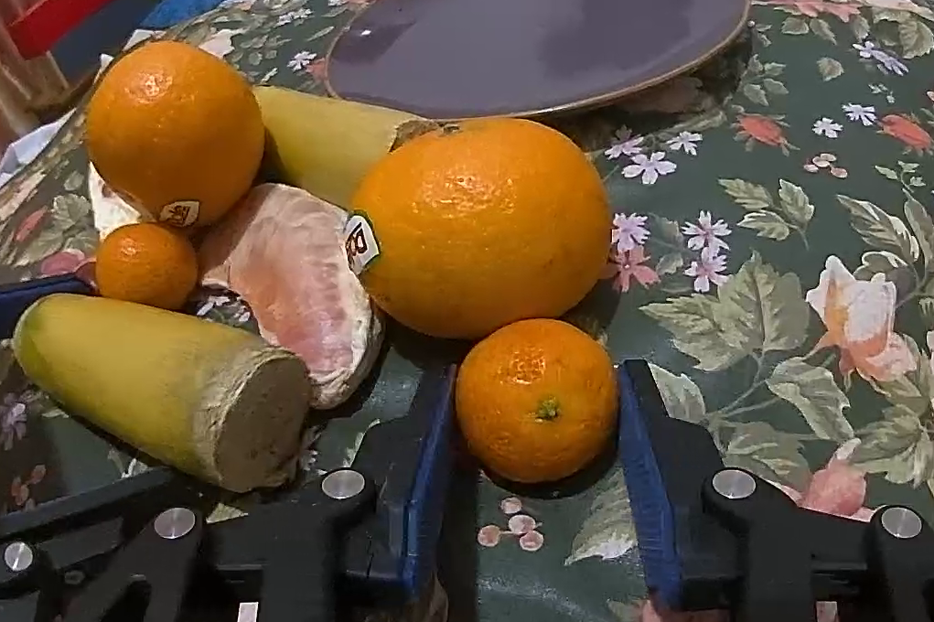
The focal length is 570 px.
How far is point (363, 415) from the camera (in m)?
0.128
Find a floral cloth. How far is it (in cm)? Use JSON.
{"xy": [866, 203], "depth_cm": 15.2}
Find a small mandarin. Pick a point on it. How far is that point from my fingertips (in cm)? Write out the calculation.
Where the fingertips would meet: pixel (535, 399), depth ≈ 12.9 cm
Small mandarin: pixel (535, 399), depth ≈ 10.1 cm
Forward = object depth - fingertip depth = 10.1 - 12.9 = -2.8 cm
Right of the fingertips ≈ 0.0 cm
Down from the fingertips ≈ -0.8 cm
Distance = sqrt(forward^2 + right^2 + down^2) = sqrt((-2.8)^2 + 0.0^2 + (-0.8)^2) = 2.9 cm
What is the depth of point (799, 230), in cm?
14.9
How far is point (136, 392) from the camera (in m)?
0.103
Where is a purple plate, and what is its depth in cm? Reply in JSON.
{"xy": [400, 47], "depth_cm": 26.4}
